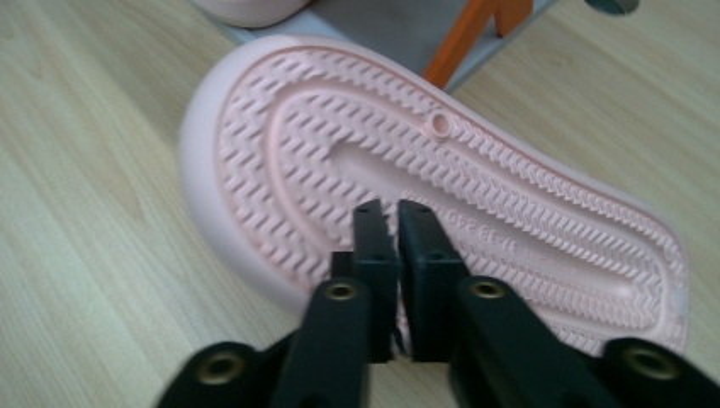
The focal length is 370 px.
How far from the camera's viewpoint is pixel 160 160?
240 millimetres

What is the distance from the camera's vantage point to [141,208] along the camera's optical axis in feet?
0.746

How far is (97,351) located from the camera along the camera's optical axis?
19.5cm

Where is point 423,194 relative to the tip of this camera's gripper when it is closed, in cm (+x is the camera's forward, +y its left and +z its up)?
(3.3, -1.6, 1.0)

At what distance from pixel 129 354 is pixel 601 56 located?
14.88 inches

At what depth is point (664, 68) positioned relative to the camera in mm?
282

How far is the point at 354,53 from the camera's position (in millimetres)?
140

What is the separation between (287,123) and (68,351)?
0.185m

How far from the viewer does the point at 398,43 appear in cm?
28.0

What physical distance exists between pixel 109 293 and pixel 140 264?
0.021 meters

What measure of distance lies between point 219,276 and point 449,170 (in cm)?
14.4

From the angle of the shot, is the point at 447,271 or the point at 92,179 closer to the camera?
the point at 447,271

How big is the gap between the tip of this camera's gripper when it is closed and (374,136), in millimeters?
37

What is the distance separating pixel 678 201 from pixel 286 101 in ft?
0.866

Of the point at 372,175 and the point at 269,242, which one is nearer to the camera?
the point at 269,242

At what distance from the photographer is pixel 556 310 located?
0.153 m

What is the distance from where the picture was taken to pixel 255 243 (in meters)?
0.101

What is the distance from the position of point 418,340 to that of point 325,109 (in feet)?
0.268

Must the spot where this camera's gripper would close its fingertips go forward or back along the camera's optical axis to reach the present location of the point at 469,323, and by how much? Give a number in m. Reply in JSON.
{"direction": "back", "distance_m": 0.049}

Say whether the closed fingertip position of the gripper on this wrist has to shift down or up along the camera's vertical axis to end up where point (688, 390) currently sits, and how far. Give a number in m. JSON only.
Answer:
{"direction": "down", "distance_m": 0.019}

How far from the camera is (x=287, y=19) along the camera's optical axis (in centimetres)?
28.6

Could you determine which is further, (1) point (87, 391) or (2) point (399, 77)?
(1) point (87, 391)

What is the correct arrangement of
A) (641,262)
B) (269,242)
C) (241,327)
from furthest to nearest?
(241,327) → (641,262) → (269,242)

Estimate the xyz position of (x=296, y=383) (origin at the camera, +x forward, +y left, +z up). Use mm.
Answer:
(50, 9, -24)

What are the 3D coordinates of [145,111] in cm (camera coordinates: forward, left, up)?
(25.5, 14.9, 6.4)

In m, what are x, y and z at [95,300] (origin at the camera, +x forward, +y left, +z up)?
(0.205, 0.148, -0.054)

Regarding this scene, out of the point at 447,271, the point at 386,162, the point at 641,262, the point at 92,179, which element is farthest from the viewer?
the point at 92,179
